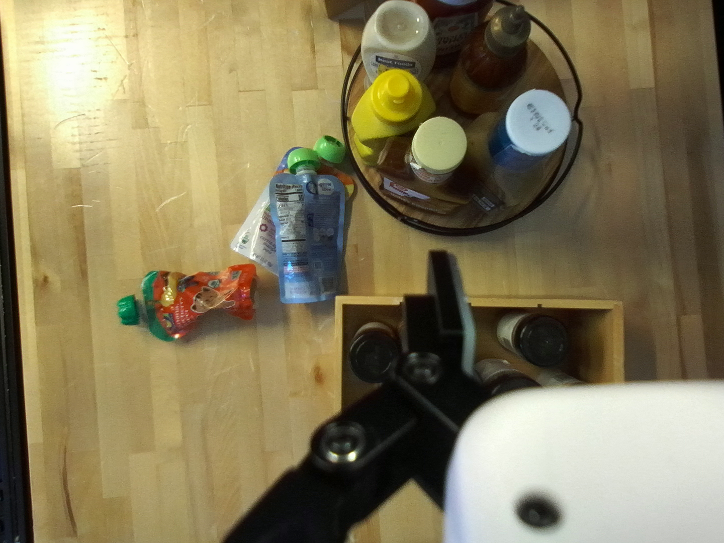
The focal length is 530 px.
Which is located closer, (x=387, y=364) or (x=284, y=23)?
(x=387, y=364)

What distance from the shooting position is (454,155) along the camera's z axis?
33.2 centimetres

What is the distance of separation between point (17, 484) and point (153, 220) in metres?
0.30

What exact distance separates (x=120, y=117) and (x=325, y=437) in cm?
55.8

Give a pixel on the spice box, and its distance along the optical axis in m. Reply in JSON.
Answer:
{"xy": [521, 302], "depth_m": 0.464}

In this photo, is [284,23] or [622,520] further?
[284,23]

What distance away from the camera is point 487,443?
0.08 metres

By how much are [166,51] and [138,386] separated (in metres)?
0.35

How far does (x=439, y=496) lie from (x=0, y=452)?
61.2 centimetres

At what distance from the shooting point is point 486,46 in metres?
0.40

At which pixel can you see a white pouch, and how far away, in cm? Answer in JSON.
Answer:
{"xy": [257, 240], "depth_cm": 53.4}

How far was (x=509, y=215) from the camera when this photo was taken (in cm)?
54.1

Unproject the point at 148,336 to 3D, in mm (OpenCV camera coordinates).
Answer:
(-222, 67, 564)

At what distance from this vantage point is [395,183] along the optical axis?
1.465 feet

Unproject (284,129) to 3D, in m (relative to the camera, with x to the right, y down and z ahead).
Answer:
(-0.081, -0.150, 0.563)

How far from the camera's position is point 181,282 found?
21.21 inches

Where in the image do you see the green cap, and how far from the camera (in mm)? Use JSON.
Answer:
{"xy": [128, 309], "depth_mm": 528}

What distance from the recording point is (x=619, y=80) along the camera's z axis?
55.6 cm

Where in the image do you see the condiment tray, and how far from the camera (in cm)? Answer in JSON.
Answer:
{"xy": [549, 62], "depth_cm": 53.3}

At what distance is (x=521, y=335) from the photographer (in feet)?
1.46

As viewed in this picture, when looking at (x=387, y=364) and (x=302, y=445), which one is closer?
(x=387, y=364)
